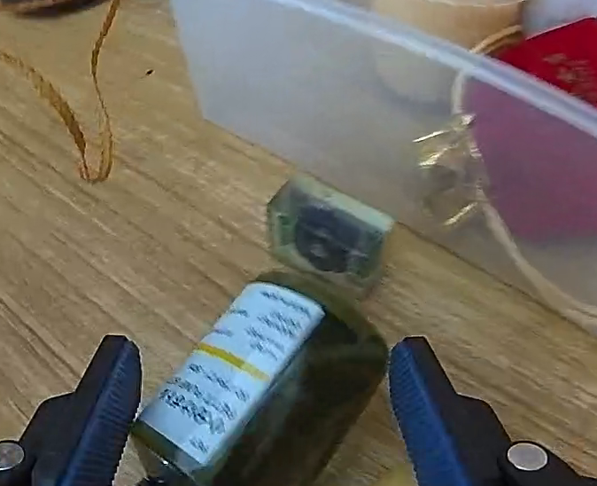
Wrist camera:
distance from camera to the dark green bottle at column 270, row 397 ... 11.0 cm
distance from camera to pixel column 338, row 426 ... 12.1 cm
distance from camera to the box at column 315, row 51 ... 13.9 cm
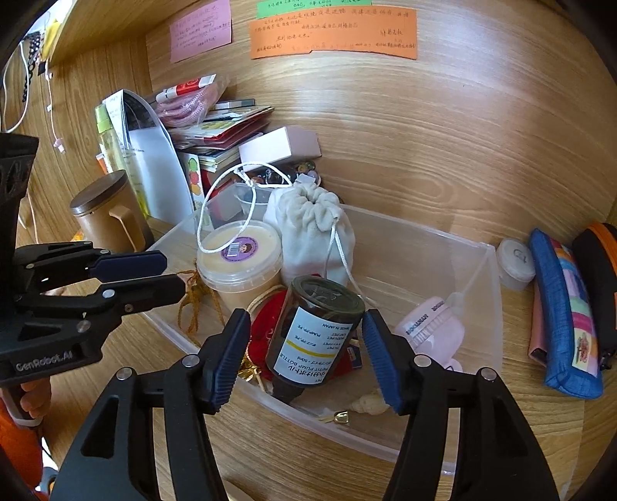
distance from camera to the dark bottle at column 314, row 332 ... 10.3 cm
distance from camera to pixel column 209, row 389 ... 6.4 cm
distance from camera to pixel column 211, row 292 ... 21.8 cm
